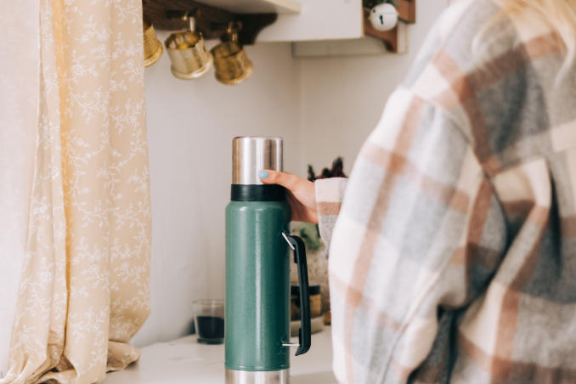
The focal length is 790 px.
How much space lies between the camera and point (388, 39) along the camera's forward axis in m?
2.02

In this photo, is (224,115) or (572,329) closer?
(572,329)

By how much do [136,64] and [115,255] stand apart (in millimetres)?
296

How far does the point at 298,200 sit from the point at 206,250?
0.60 metres

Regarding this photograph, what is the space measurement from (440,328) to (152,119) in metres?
0.86

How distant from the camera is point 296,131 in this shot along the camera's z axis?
2237mm

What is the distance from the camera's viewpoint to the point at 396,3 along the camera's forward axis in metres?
1.82

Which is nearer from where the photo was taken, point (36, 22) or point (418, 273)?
point (418, 273)

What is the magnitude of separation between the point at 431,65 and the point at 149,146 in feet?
2.73

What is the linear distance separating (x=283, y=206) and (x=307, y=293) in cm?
13

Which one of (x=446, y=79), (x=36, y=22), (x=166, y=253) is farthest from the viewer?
(x=166, y=253)

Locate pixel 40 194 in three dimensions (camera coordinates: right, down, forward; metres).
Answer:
(-0.34, 0.00, 1.07)

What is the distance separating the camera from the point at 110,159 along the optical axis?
3.83 ft

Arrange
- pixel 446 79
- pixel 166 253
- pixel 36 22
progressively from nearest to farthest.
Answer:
pixel 446 79
pixel 36 22
pixel 166 253

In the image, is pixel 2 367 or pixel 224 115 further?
pixel 224 115

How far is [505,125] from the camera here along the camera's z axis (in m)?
0.79

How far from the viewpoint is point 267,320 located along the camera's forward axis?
1156 mm

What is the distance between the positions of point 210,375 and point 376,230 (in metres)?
0.56

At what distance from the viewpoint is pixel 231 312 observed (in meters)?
1.17

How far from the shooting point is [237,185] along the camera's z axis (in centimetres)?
116

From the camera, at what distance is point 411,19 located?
209 cm

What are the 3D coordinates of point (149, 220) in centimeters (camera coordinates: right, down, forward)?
(-22, 5, 126)

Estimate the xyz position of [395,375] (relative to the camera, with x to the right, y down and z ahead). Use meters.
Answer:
(0.11, 0.19, 0.83)
